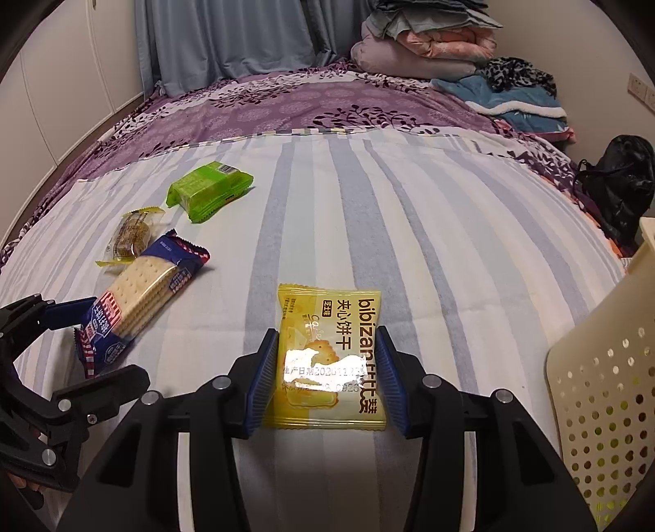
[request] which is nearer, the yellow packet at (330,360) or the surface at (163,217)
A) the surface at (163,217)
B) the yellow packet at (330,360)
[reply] B
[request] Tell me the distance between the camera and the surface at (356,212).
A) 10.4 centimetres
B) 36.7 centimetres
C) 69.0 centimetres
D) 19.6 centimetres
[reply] D
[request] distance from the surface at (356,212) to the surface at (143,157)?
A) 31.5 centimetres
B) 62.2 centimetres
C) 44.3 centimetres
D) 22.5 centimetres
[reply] B
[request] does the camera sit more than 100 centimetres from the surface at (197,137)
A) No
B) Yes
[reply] A
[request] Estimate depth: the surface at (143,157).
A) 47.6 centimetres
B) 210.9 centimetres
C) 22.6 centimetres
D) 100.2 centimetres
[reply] A
